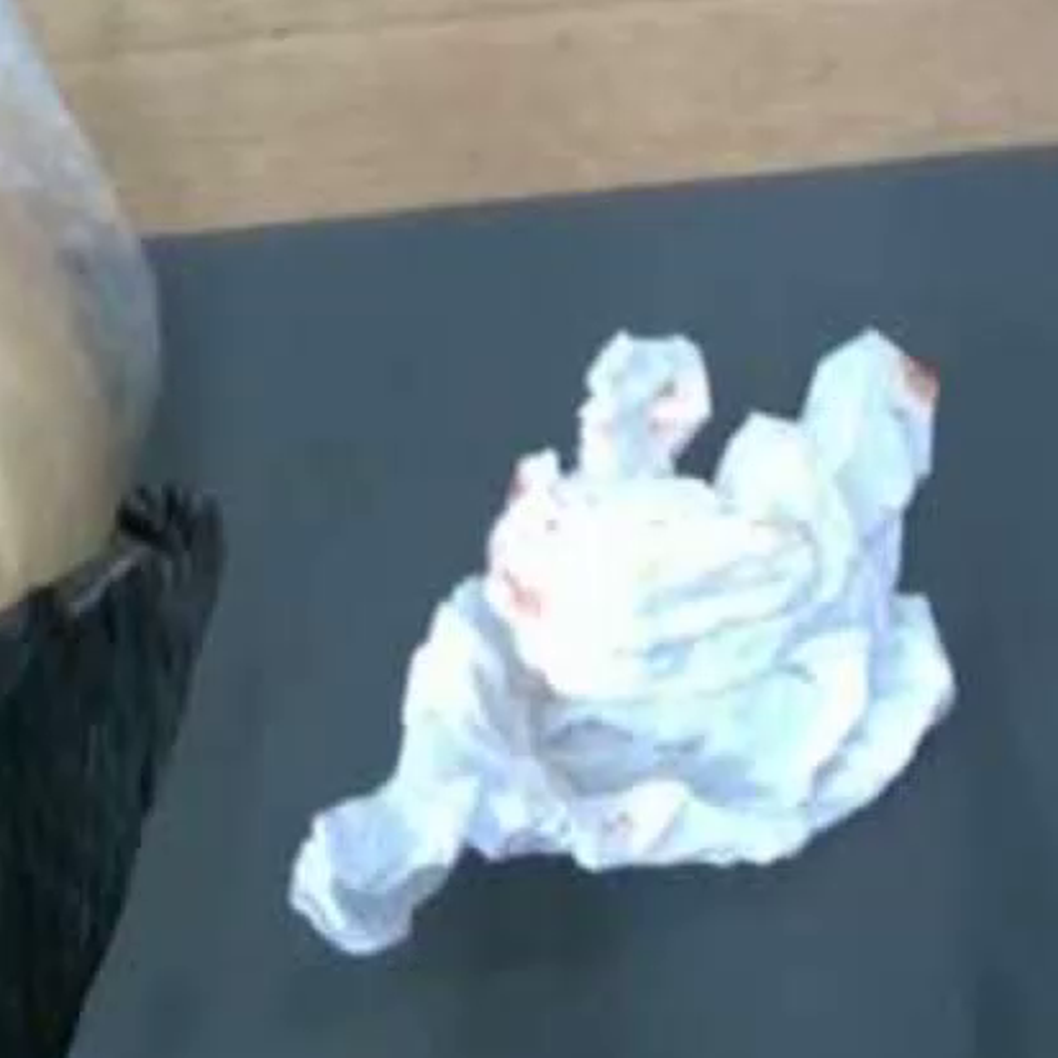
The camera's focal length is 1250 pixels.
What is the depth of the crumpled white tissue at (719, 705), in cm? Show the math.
Physical size ≈ 5.5 cm
Edge pixels: (484, 569), (877, 796)
Size in the image = √((877 − 484)² + (796 − 569)²) = 454 px
Depth = focal length × physical size ÷ size in the image = 1250 × 5.5 ÷ 454 = 15.1 cm
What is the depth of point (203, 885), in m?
0.161
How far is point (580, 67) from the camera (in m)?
0.226
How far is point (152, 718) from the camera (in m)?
0.112
